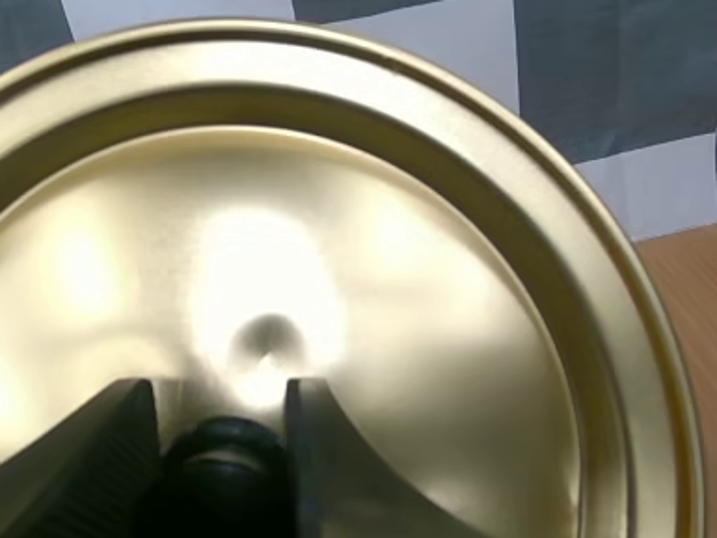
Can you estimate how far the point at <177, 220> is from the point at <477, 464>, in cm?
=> Roughly 7.9 centimetres
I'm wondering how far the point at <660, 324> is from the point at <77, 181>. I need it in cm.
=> Roughly 12.2 centimetres
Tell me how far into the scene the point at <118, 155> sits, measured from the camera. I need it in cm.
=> Roughly 15.1 centimetres
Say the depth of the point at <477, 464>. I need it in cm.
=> Roughly 15.0 centimetres
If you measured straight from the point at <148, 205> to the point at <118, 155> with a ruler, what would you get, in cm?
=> Roughly 1.3 centimetres
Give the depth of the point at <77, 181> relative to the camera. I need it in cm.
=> Roughly 15.0 centimetres
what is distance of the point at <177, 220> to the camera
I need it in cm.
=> Roughly 14.9 centimetres
